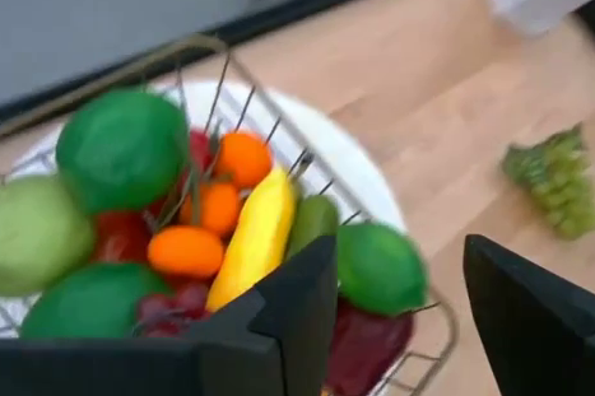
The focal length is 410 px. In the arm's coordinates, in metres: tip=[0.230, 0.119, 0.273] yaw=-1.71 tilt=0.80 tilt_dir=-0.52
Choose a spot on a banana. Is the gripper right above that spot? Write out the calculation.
Banana: at (254, 233)
Where the gripper would land: (254, 319)
Offset right in the picture ≈ -0.020 m
Offset up in the picture ≈ 0.045 m
Picture right, in the arm's axes = (cos(yaw), sin(yaw)) = (cos(-1.71), sin(-1.71)) = (-0.139, -0.990)
Picture up, in the arm's axes = (-sin(yaw), cos(yaw)) = (0.990, -0.139)
Move = offset right × picture right + offset up × picture up = -0.020 × (-0.139, -0.990) + 0.045 × (0.990, -0.139) = (0.047, 0.014) m
Goal = tip + move = (0.230, 0.119) + (0.047, 0.014) = (0.277, 0.133) m
Length of the move = √(0.047² + 0.014²) = 0.049 m
Lined up (within 0.02 m)? 0.049 ≥ 0.02, so no
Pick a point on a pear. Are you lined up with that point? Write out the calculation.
Pear: at (8, 237)
Where the gripper would land: (254, 319)
Offset right in the picture ≈ -0.147 m
Offset up in the picture ≈ 0.030 m
Picture right, in the arm's axes = (cos(yaw), sin(yaw)) = (cos(-1.71), sin(-1.71)) = (-0.139, -0.990)
Picture up, in the arm's axes = (-sin(yaw), cos(yaw)) = (0.990, -0.139)
Move = offset right × picture right + offset up × picture up = -0.147 × (-0.139, -0.990) + 0.030 × (0.990, -0.139) = (0.050, 0.141) m
Goal = tip + move = (0.230, 0.119) + (0.050, 0.141) = (0.280, 0.260) m
Length of the move = √(0.050² + 0.141²) = 0.150 m
Lined up (within 0.02 m)? 0.150 ≥ 0.02, so no
